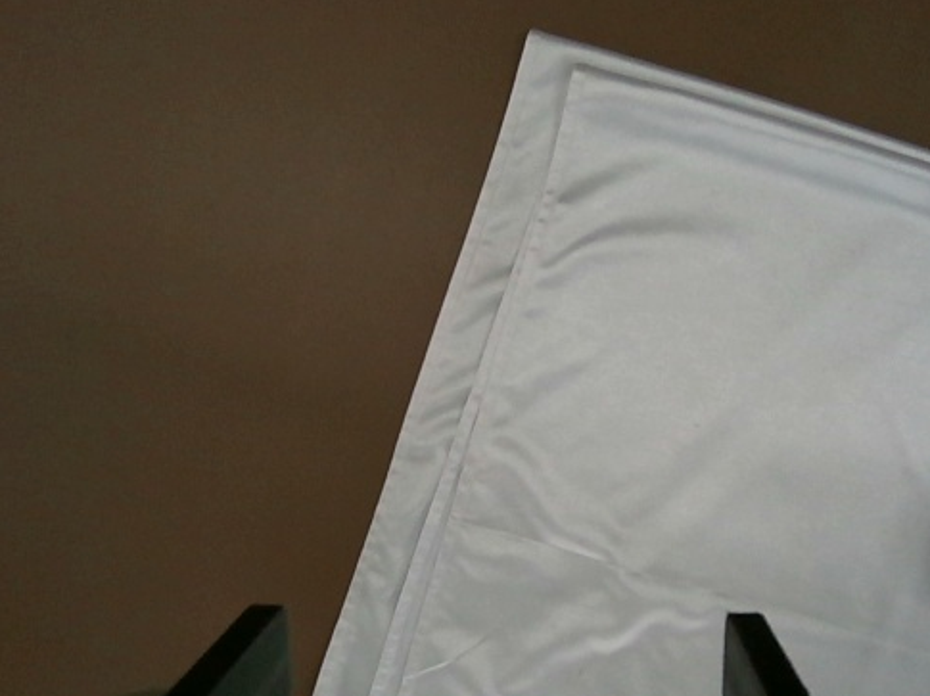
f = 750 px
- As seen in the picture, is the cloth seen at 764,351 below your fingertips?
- No.
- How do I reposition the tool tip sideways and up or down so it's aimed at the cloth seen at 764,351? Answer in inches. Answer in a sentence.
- You'd go 6.5 inches to the right and 1.5 inches up.
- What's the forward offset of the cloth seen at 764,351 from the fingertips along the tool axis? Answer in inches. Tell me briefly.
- 15.5 inches along the approach axis.
